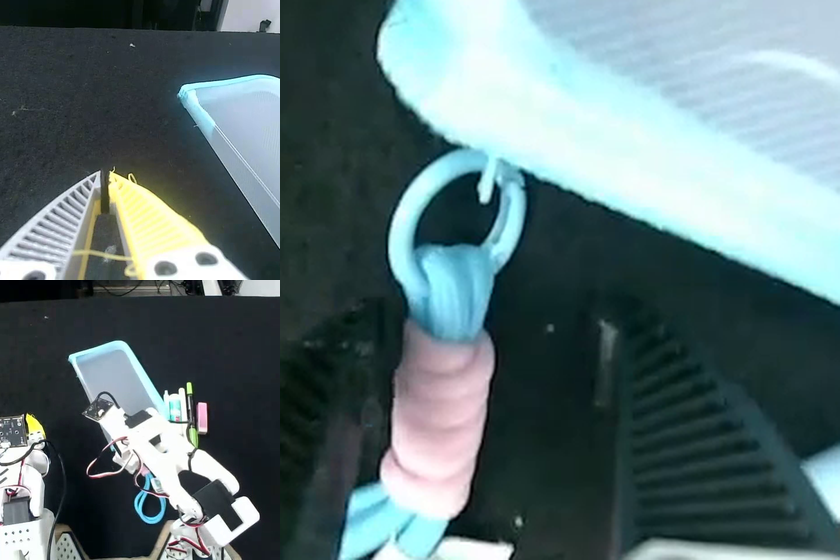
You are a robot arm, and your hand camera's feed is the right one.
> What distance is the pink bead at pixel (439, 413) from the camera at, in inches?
The depth is 4.9 in.
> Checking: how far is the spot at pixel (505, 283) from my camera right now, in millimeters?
137 mm or so.
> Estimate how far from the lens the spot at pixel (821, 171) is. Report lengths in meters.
Depth: 0.128 m.
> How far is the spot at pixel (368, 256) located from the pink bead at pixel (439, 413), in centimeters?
Approximately 2.9 cm.
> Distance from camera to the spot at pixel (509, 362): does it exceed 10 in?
no
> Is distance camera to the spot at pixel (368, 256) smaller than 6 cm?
no
